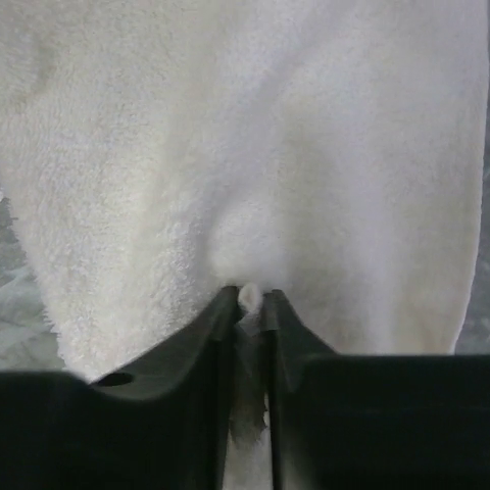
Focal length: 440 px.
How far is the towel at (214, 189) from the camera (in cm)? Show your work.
Physical size ≈ 15.4 cm
Opposite edges: (2, 189), (480, 189)
Size in the image = 480 − 2 = 478 px
Distance from the camera = focal length × physical size ÷ size in the image = 440 × 15.4 ÷ 478 = 14.2 cm
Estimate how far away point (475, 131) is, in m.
0.148
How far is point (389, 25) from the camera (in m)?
0.132
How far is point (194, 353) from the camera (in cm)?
8.7
